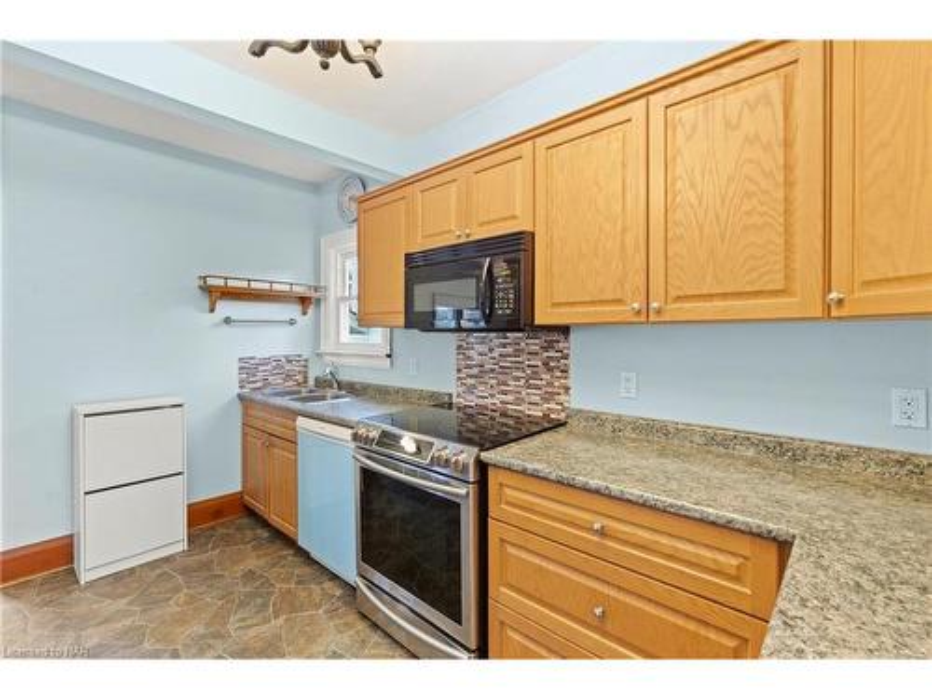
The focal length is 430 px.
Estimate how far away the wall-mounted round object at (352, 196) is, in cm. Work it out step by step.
Edges: (357, 175), (343, 220)
Physical size: about 36.5 cm
Size in pixels = sqrt((357 - 343)^2 + (220 - 175)^2) = 47 px
Distance = focal length * physical size / size in pixels = 430 * 36.5 / 47 = 333.9 cm
